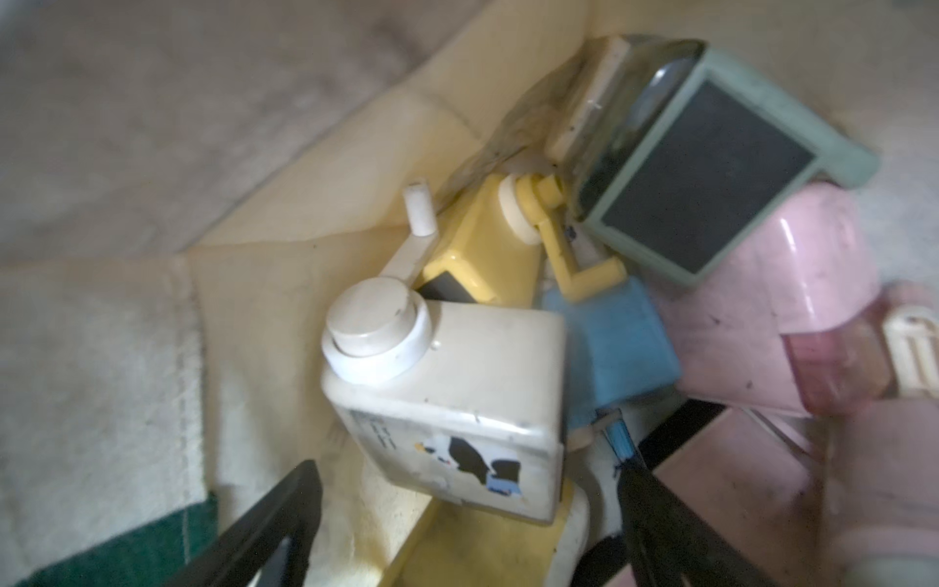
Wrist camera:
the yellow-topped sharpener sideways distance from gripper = right 13 mm
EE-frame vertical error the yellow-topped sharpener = up 50 mm
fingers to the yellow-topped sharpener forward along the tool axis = 71 mm
